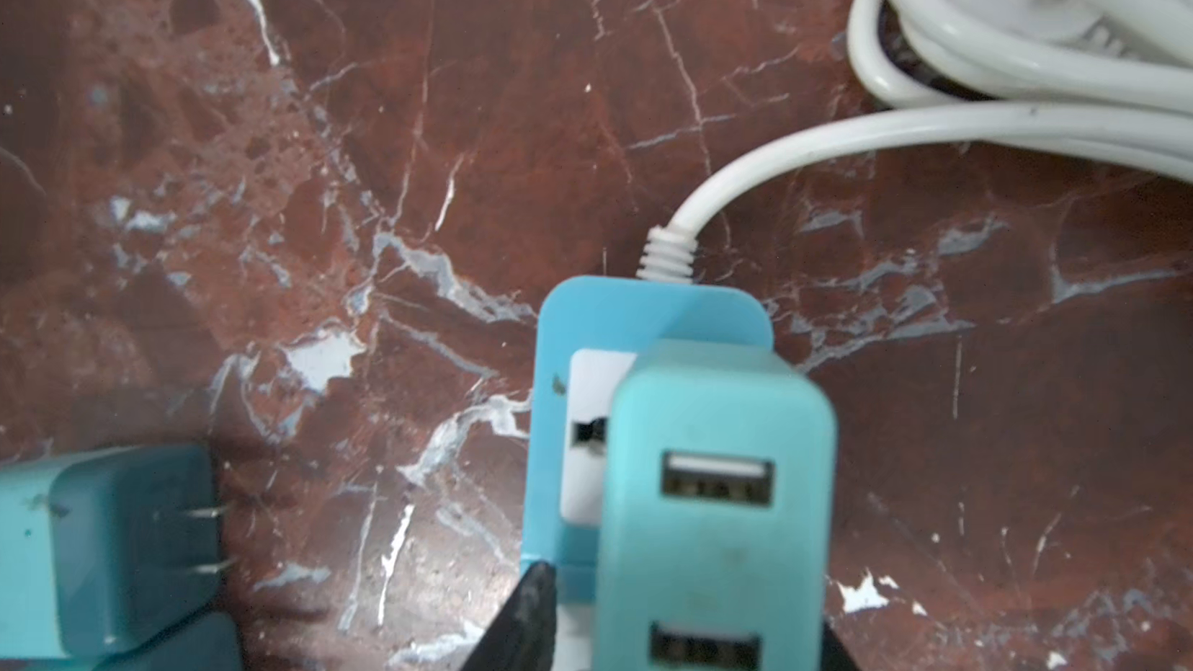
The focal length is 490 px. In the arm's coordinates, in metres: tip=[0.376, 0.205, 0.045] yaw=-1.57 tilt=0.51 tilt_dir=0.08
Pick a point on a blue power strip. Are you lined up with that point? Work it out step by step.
Blue power strip: at (578, 336)
Where the gripper would land: (662, 514)
Gap right in the image ~ -0.017 m
Gap up in the image ~ 0.045 m
Image right, in the arm's axes = (cos(yaw), sin(yaw)) = (cos(-1.57), sin(-1.57)) = (0.001, -1.000)
Image up, in the arm's axes = (-sin(yaw), cos(yaw)) = (1.000, 0.001)
Move = gap right * image right + gap up * image up = -0.017 * (0.001, -1.000) + 0.045 * (1.000, 0.001) = (0.045, 0.017) m
Goal = tip + move = (0.376, 0.205) + (0.045, 0.017) = (0.421, 0.222) m
Length of the move = sqrt(0.045**2 + 0.017**2) = 0.048 m
Lined up (within 0.02 m)? 0.048 >= 0.02, so no
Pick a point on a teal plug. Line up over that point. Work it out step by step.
Teal plug: at (717, 529)
Where the gripper would land: (662, 514)
Gap right in the image ~ 0.008 m
Gap up in the image ~ 0.026 m (measured parallel to the ground, though from here the point appears below the landing spot)
Image right, in the arm's axes = (cos(yaw), sin(yaw)) = (cos(-1.57), sin(-1.57)) = (0.001, -1.000)
Image up, in the arm's axes = (-sin(yaw), cos(yaw)) = (1.000, 0.001)
Move = gap right * image right + gap up * image up = 0.008 * (0.001, -1.000) + 0.026 * (1.000, 0.001) = (0.026, -0.008) m
Goal = tip + move = (0.376, 0.205) + (0.026, -0.008) = (0.402, 0.197) m
Length of the move = sqrt(0.026**2 + (-0.008)**2) = 0.027 m
Lined up to begin with (within 0.02 m)? 0.027 >= 0.02, so no
